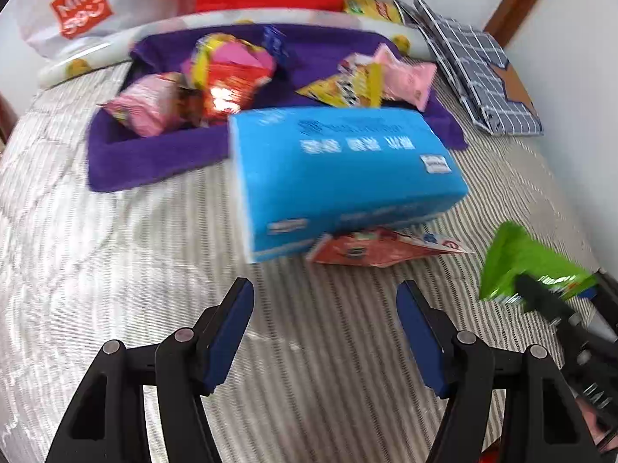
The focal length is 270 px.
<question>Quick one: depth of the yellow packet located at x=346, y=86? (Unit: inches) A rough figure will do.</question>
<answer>The camera is 9 in from the yellow packet located at x=346, y=86.</answer>
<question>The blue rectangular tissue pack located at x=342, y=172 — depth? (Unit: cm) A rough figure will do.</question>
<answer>Estimated at 15 cm.</answer>
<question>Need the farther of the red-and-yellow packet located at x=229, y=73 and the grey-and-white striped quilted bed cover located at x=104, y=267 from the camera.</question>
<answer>It would be the red-and-yellow packet.</answer>
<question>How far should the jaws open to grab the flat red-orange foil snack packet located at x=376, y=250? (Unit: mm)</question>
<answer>26 mm</answer>
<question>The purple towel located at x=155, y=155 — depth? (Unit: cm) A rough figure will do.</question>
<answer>16 cm from the camera.</answer>
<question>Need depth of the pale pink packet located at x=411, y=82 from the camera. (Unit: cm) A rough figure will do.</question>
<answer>The pale pink packet located at x=411, y=82 sits about 24 cm away.</answer>
